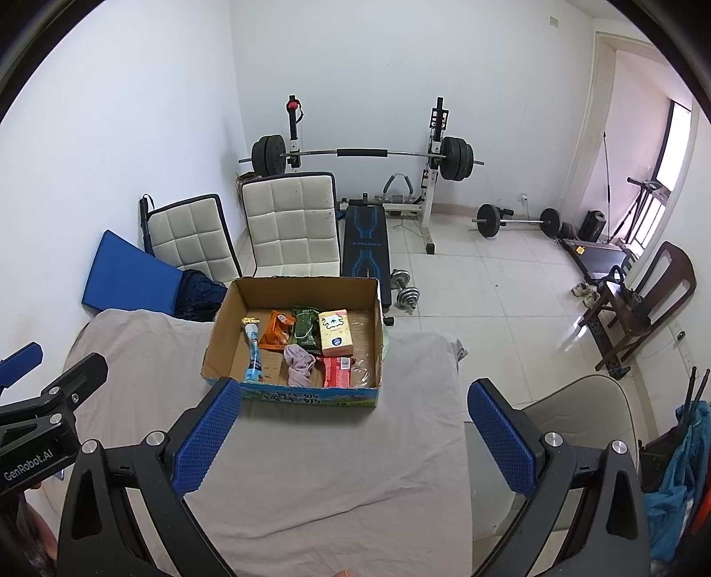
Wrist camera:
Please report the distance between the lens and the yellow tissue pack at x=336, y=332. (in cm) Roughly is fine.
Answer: 56 cm
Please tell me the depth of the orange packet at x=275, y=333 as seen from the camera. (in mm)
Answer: 568 mm
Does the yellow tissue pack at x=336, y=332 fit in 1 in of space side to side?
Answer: no
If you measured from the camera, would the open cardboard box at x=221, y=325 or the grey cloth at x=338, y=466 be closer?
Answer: the grey cloth
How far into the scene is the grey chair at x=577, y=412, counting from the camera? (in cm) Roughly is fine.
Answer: 45 cm
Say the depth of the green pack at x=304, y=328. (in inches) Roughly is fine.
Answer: 22 in
